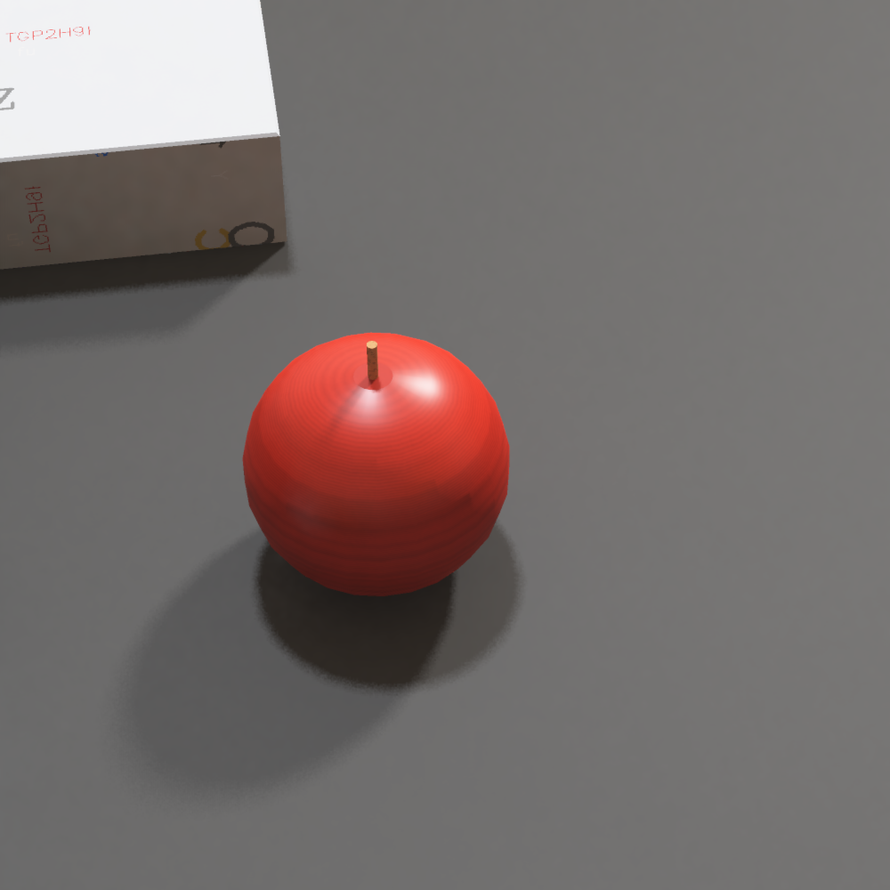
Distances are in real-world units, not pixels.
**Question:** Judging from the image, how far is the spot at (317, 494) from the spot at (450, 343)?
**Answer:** about 112 millimetres

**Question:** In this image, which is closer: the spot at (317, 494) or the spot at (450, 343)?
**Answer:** the spot at (317, 494)

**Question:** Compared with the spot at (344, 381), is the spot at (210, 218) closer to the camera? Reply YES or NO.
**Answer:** NO

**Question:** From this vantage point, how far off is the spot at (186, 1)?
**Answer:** about 746 millimetres

